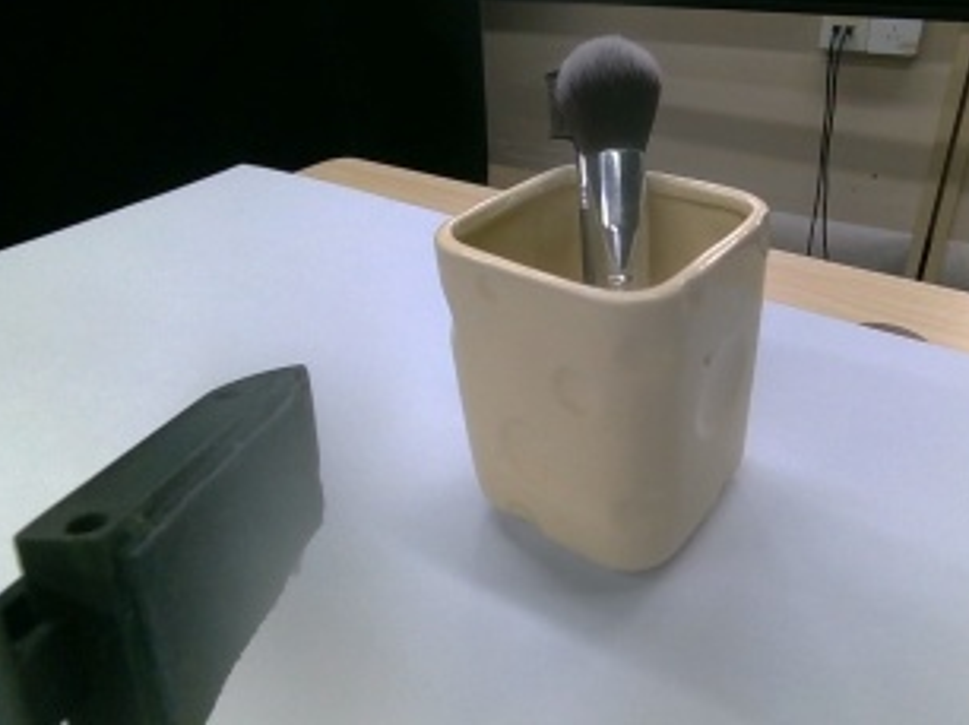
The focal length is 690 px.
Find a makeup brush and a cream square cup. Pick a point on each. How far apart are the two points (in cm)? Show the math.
Makeup brush: at (609, 147), depth ~ 22.4 cm
Cream square cup: at (603, 378), depth ~ 17.8 cm
Offset across the image ~ 7.3 cm
Depth offset = 22.4 - 17.8 = 4.6 cm
Straight-line distance = sqrt(offset across the image**2 + depth offset**2) = sqrt(7.3**2 + 4.6**2) = 8.6 cm
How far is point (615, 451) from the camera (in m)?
0.190
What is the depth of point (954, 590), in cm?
21.7
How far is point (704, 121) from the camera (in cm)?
148.0
